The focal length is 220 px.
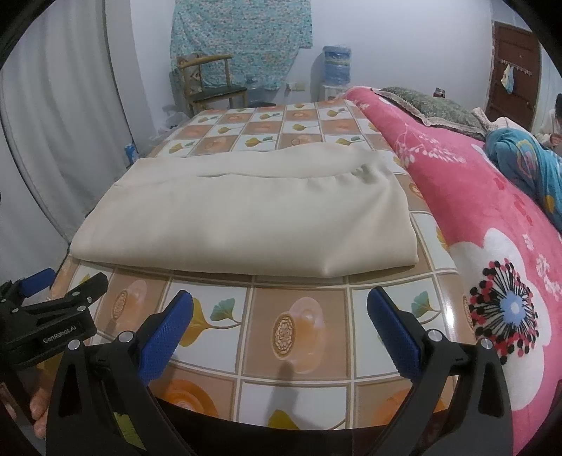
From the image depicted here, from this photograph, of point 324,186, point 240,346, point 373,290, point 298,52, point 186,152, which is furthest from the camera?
point 298,52

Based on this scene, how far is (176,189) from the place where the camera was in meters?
0.26

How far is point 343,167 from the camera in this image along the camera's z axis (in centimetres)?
28.6

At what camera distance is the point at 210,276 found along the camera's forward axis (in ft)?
0.73

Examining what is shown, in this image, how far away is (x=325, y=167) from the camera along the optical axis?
29.4 centimetres

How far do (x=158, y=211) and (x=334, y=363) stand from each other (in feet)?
0.81

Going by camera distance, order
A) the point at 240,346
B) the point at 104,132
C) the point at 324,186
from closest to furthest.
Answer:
the point at 240,346 < the point at 324,186 < the point at 104,132

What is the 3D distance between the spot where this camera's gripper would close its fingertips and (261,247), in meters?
0.07

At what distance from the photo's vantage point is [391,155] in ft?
1.16

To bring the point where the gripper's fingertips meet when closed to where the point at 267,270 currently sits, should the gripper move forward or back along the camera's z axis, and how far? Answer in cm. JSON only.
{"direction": "forward", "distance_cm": 7.3}

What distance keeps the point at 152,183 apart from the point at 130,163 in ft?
5.36

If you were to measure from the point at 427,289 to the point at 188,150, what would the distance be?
51.4 cm

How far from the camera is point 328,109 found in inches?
22.08

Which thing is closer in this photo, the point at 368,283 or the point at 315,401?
the point at 315,401

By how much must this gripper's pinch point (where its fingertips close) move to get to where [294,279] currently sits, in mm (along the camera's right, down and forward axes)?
(15, 12, 87)

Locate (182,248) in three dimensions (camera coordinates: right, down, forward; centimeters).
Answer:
(-9.5, 1.8, 20.0)

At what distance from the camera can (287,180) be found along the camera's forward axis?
0.869 feet

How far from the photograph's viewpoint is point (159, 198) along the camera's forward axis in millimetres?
249

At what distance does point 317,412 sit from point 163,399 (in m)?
0.14

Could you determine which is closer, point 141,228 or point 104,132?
point 141,228

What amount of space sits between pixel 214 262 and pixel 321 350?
128 millimetres

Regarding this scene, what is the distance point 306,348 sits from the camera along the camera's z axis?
6.59 inches

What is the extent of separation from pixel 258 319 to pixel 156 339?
132mm

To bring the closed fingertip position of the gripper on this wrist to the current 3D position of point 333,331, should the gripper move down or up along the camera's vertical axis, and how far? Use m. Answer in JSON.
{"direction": "down", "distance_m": 0.054}

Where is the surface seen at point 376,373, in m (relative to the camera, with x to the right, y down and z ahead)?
(0.083, 0.121, 0.141)

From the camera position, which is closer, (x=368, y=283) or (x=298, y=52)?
(x=368, y=283)

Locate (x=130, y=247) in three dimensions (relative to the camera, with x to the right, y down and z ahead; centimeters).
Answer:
(-17.2, 2.0, 20.9)
